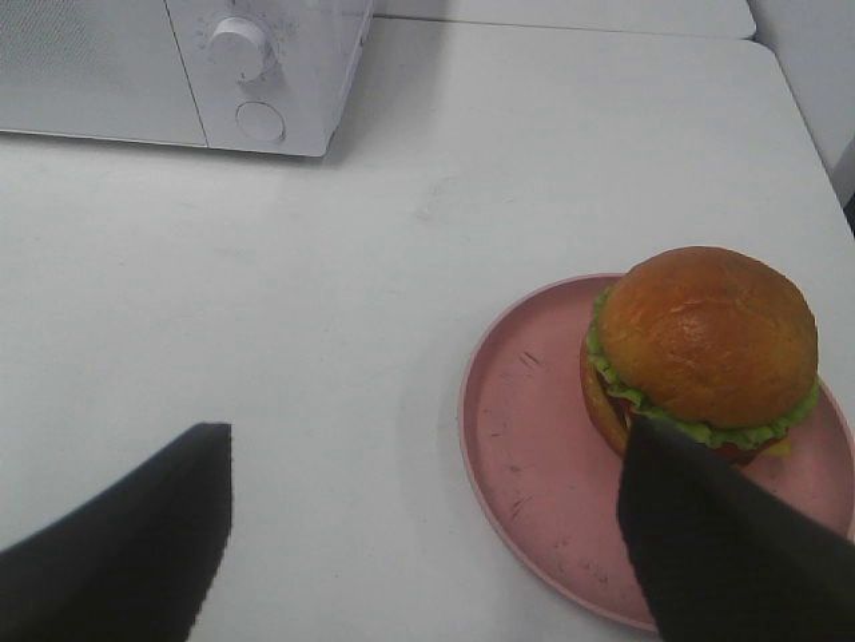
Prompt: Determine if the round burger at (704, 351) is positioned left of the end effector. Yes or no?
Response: no

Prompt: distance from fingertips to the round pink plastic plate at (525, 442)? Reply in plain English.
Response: 26.8cm from the fingertips.

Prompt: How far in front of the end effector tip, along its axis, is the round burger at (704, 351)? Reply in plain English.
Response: 16.7cm ahead.

